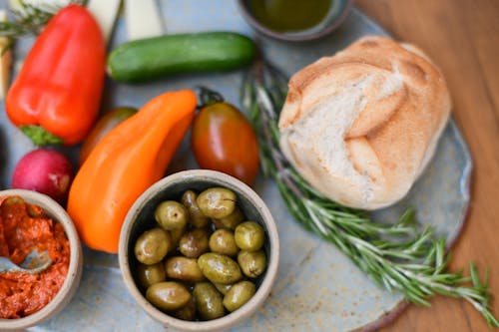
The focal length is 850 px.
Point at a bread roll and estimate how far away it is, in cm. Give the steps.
Location: (364, 122)
Endpoints: (308, 181), (424, 56)
Apparent size = √((424 − 308)² + (181 − 56)²) = 171 px
Actual size ≈ 9.6 cm
Distance = focal length × actual size ÷ apparent size = 850 × 9.6 ÷ 171 = 47.7 cm
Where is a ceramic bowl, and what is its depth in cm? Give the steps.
Location: (148, 221)
Endpoints: (138, 199), (267, 295)
Apparent size = √((267 − 138)² + (295 − 199)²) = 161 px
Actual size ≈ 8.6 cm
Distance = focal length × actual size ÷ apparent size = 850 × 8.6 ÷ 161 = 45.4 cm
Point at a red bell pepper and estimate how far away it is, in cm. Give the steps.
Location: (60, 80)
Endpoints: (40, 145), (83, 7)
Apparent size = √((83 − 40)² + (145 − 7)²) = 145 px
Actual size ≈ 8.6 cm
Distance = focal length × actual size ÷ apparent size = 850 × 8.6 ÷ 145 = 50.4 cm
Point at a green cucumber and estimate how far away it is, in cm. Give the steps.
Location: (180, 55)
Endpoints: (108, 64), (255, 47)
Apparent size = √((255 − 108)² + (64 − 47)²) = 148 px
Actual size ≈ 9.1 cm
Distance = focal length × actual size ÷ apparent size = 850 × 9.1 ÷ 148 = 52.3 cm
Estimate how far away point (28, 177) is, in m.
0.482
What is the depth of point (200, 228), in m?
0.465
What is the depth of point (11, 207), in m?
0.458
